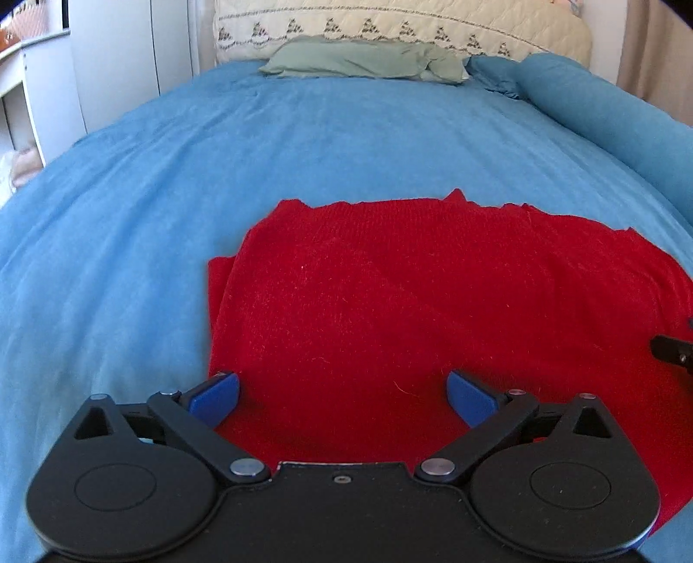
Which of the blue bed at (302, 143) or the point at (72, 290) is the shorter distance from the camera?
The point at (72, 290).
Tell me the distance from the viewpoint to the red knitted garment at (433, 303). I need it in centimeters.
16.9 cm.
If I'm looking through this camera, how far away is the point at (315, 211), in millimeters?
222 mm.
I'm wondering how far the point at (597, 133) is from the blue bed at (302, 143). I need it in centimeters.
69.2 cm.
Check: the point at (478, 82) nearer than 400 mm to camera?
No.
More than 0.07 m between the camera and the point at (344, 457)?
Yes.
